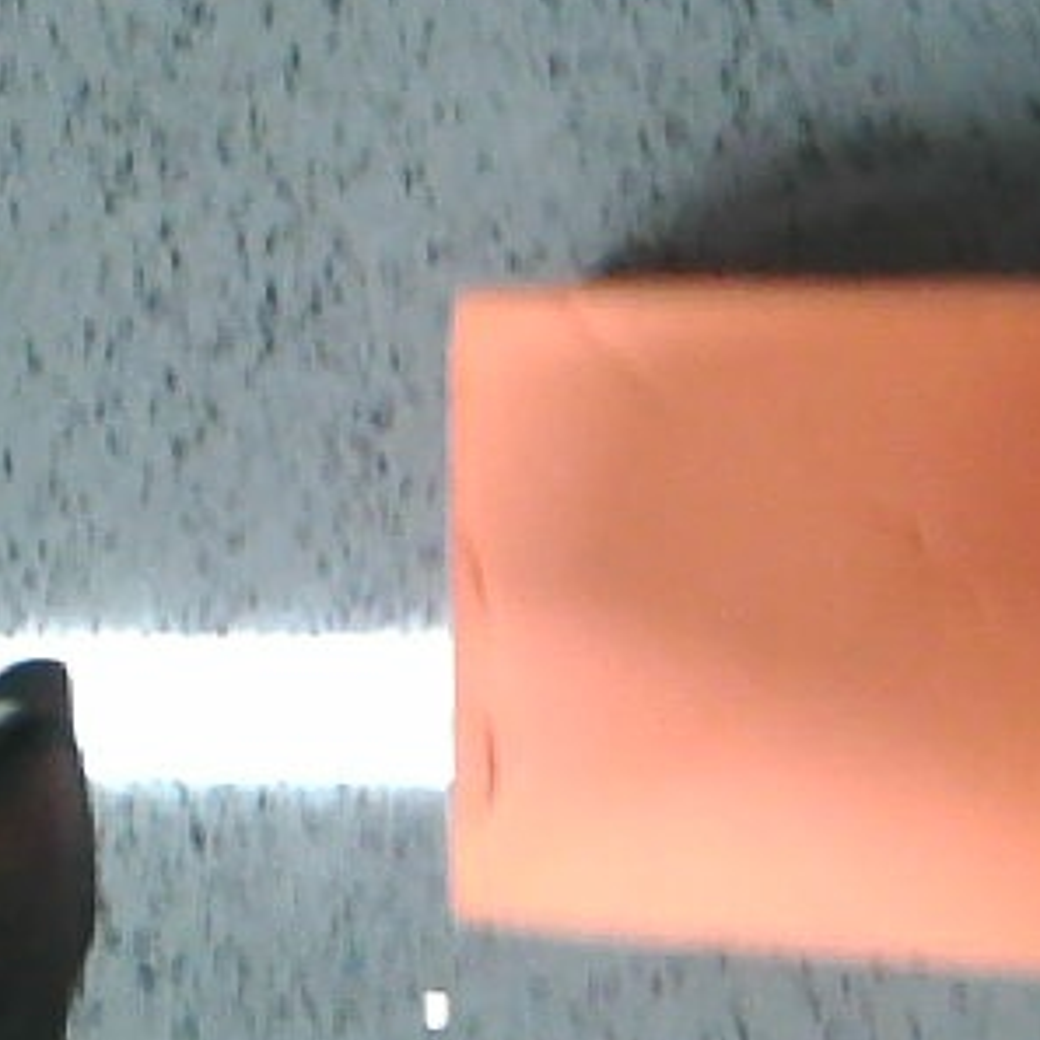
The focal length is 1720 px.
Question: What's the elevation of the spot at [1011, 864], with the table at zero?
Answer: Its height is 6.0 centimetres.

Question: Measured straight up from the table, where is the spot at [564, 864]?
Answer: Its height is 5.9 centimetres.

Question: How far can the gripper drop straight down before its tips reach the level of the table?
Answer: The drop is 10.7 centimetres.

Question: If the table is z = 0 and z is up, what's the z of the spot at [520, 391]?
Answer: Its height is 5.8 centimetres.

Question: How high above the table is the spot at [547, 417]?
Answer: It's 5.8 centimetres up.

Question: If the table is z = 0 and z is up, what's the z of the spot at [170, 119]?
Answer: It's 0.0 centimetres up.

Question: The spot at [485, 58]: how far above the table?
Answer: Its height is 0.0 centimetres.

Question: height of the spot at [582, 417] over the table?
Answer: Its height is 5.8 centimetres.

